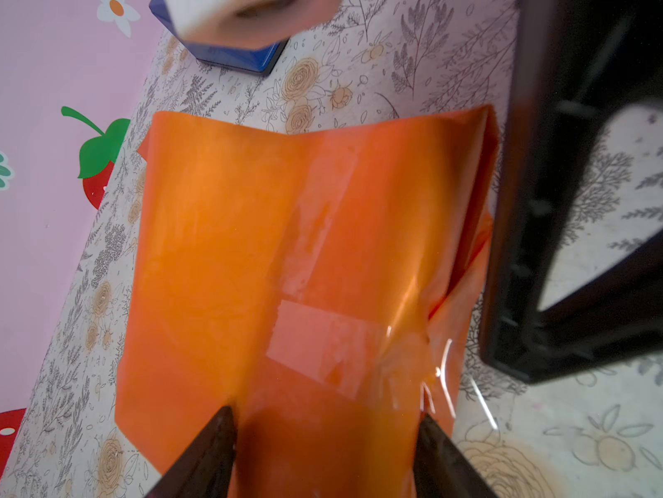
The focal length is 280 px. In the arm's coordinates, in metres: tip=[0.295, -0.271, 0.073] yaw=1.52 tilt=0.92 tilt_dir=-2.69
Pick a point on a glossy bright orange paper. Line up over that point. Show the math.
Glossy bright orange paper: pixel (311, 256)
Going straight down, the gripper lands at: (321, 422)
Gap right in the image ~ 0.007 m (measured parallel to the ground, though from here the point appears left of the landing spot)
Gap up in the image ~ 0.049 m
Image right, in the arm's axes = (cos(yaw), sin(yaw)) = (cos(1.52), sin(1.52)) = (0.051, 0.999)
Image up, in the arm's axes = (-sin(yaw), cos(yaw)) = (-0.999, 0.051)
Move = gap right * image right + gap up * image up = 0.007 * (0.051, 0.999) + 0.049 * (-0.999, 0.051) = (-0.049, 0.009) m
Goal = tip + move = (0.295, -0.271) + (-0.049, 0.009) = (0.246, -0.262) m
Distance to move = sqrt((-0.049)**2 + 0.009**2) = 0.050 m
Lined up before moving (within 0.02 m)? 0.050 >= 0.02, so no
